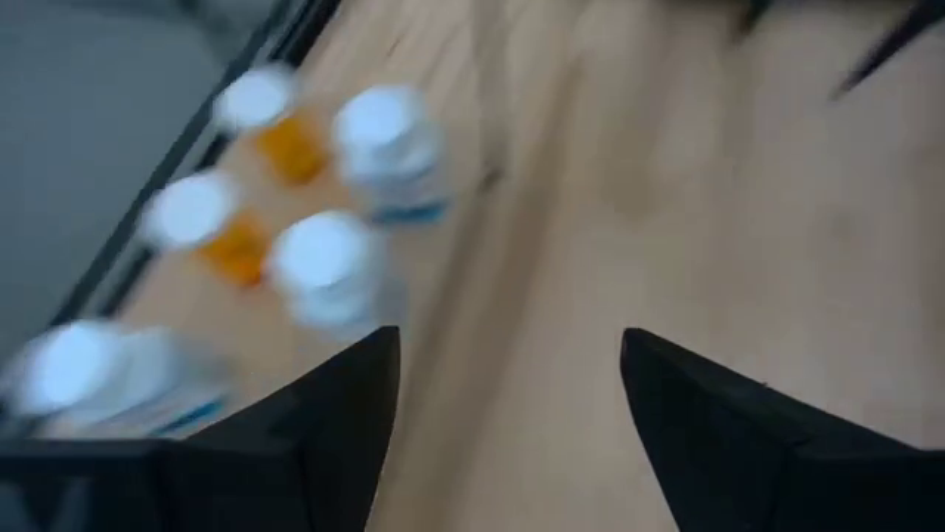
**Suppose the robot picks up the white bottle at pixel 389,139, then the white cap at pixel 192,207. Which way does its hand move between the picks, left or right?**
left

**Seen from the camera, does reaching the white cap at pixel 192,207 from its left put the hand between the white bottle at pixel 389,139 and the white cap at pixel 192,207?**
no

